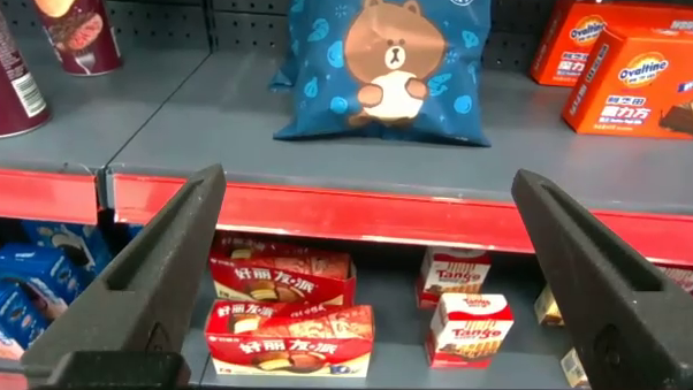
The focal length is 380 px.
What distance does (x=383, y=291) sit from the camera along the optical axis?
2.295ft

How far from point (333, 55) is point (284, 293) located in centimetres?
44.5

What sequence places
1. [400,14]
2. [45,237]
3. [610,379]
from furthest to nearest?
[45,237], [400,14], [610,379]

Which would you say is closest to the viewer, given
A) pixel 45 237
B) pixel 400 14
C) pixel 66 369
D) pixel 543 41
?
pixel 66 369

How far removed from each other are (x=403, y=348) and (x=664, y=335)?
0.607 metres

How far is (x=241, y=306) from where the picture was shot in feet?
1.797

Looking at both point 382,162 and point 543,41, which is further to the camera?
point 543,41

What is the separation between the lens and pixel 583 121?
1.269 ft

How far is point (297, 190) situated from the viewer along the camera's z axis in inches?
12.08

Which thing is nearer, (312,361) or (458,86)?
(458,86)

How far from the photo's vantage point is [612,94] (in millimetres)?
369

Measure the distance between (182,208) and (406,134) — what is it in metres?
0.277

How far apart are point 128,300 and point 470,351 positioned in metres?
0.602

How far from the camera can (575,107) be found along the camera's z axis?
397 millimetres

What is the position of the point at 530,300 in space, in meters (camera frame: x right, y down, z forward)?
(0.345, 0.199, 0.707)

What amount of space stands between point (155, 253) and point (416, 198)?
0.241 m

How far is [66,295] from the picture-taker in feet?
1.969

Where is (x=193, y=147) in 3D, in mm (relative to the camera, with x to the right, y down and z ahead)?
(-140, -43, 343)

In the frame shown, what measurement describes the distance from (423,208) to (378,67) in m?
0.123

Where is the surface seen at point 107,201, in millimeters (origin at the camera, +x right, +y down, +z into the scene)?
(-202, 6, 315)

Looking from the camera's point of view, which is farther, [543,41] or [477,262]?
[477,262]

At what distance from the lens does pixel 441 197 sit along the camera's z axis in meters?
0.308

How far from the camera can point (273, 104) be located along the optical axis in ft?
1.373
